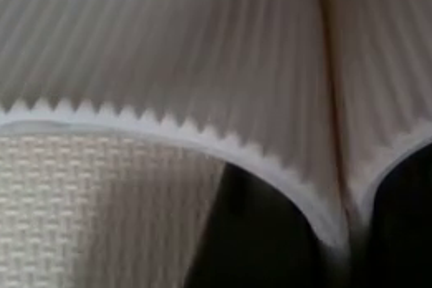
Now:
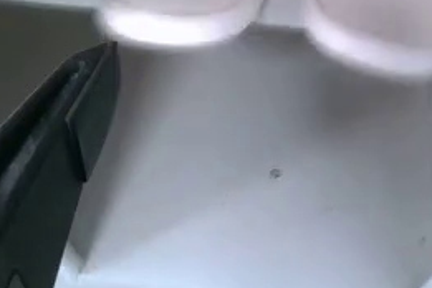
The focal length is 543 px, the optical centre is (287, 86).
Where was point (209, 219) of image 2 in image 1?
out of view
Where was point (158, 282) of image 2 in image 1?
out of view
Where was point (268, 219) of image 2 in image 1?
out of view
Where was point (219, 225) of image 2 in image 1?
out of view
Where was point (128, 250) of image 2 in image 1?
out of view
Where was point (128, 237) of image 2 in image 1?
out of view
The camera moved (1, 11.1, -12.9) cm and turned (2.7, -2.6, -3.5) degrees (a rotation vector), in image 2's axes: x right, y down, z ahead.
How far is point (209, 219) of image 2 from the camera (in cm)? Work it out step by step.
Match in image 1: out of view, so can't triangulate
Estimated depth ≈ 47.6 cm
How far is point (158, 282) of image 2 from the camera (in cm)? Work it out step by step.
Match in image 1: out of view, so can't triangulate
Estimated depth ≈ 44.7 cm
